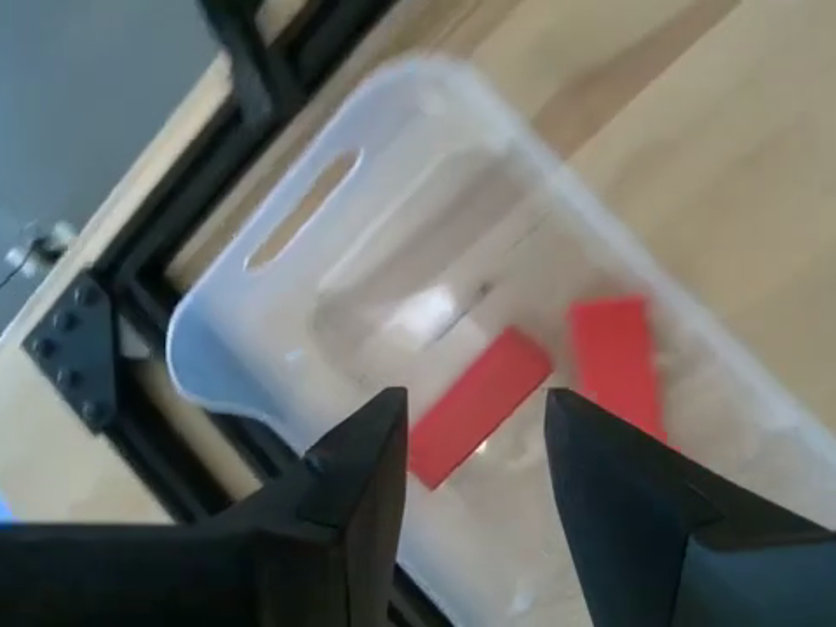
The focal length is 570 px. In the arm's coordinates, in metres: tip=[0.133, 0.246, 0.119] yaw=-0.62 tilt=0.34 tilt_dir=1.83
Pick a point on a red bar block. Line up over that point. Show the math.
Red bar block: pixel (505, 375)
Going straight down, the gripper lands at: (544, 323)
Error right in the image ≈ -0.014 m
Error up in the image ≈ -0.018 m
Image right, in the arm's axes = (cos(yaw), sin(yaw)) = (cos(-0.62), sin(-0.62)) = (0.814, -0.581)
Image up, in the arm's axes = (-sin(yaw), cos(yaw)) = (0.581, 0.814)
Move = error right × image right + error up × image up = -0.014 × (0.814, -0.581) + (-0.018) × (0.581, 0.814) = (-0.022, -0.007) m
Target = tip + move = (0.133, 0.246) + (-0.022, -0.007) = (0.111, 0.239) m
Length of the move = √((-0.022)² + (-0.007)²) = 0.023 m
Lined up already (within 0.02 m)? 0.023 ≥ 0.02, so no
